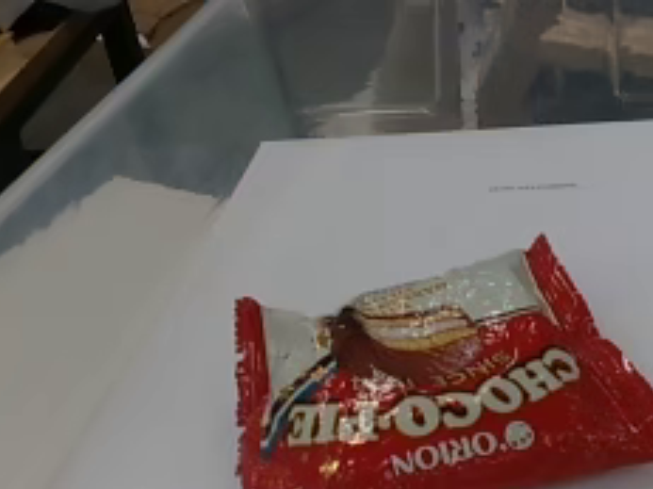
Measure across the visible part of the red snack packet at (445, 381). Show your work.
Physical size ≈ 10.7 cm
Edge pixels: (244, 436), (601, 339)
Apparent size = sqrt((601 - 244)^2 + (436 - 339)^2) = 370 px
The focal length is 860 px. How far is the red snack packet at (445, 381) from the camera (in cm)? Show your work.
Depth = focal length * physical size / apparent size = 860 * 10.7 / 370 = 24.9 cm
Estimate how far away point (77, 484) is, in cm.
25.4
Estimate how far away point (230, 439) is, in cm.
25.9
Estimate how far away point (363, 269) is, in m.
0.315
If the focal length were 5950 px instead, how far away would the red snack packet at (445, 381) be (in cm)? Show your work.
Depth = focal length * physical size / apparent size = 5950 * 10.7 / 370 = 172.1 cm
